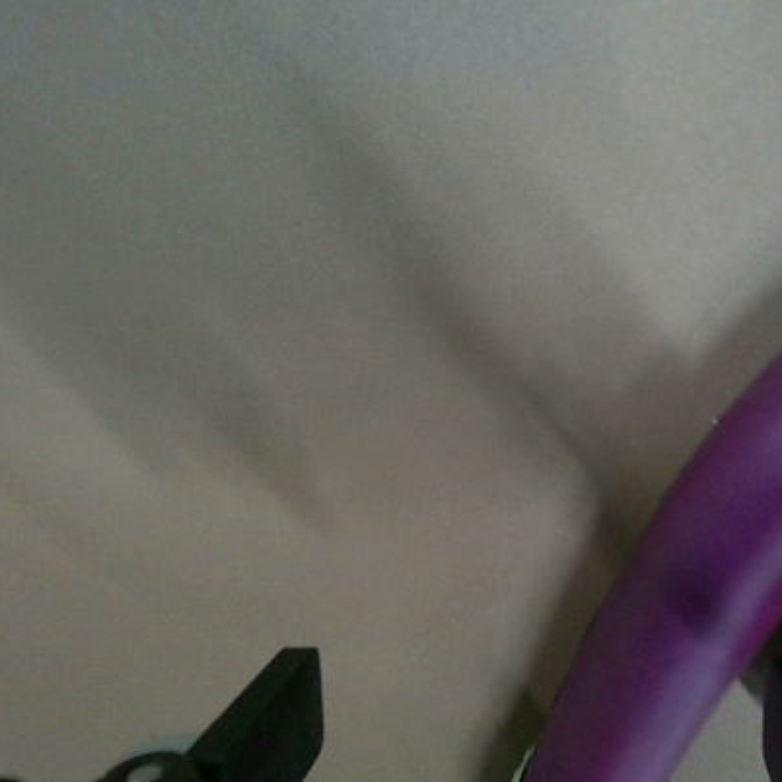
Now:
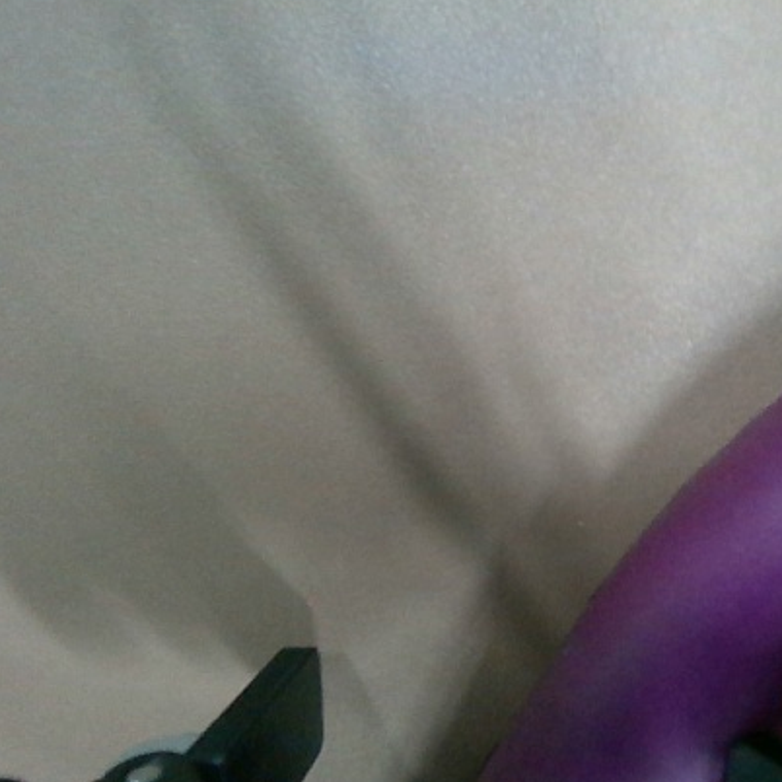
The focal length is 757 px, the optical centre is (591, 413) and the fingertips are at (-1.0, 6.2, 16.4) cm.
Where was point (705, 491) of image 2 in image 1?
[718, 441]
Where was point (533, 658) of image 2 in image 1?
[611, 556]
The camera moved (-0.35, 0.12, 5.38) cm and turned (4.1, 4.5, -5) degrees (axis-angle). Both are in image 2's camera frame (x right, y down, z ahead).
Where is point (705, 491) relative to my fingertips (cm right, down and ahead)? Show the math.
Same point in image 1: (718, 441)
Lens distortion: small
Corrected for the turn = (718, 441) rotated by (-4.1, -4.5, 5) degrees = (653, 503)
Disparity in x = 653 − 705 = -52 px
Pixels from centre = 653 − 591 = 62 px
Depth = (focal length × move right − pixels from centre × move ahead) / disparity = (757 × (-0.35) − 62 × 5.38) / (-52) = (-264.95 − 333.56) / (-52) = -598.51 / (-52) = 11.5 cm
Right of the camera = (x − centre x) × depth / focal length = (705 − 591) × 11.5 / 757 = 1.7 cm
Down from the camera = (y − centre y) × depth / focal length = (491 − 413) × 11.5 / 757 = 1.2 cm
Offset = (right, down, depth) − fingertips = (1.7, 1.2, 11.5) − (-1.0, 6.2, 16.4) = (2.7, -5.0, -4.9) cm
Would closing now pinch that exact spot? no
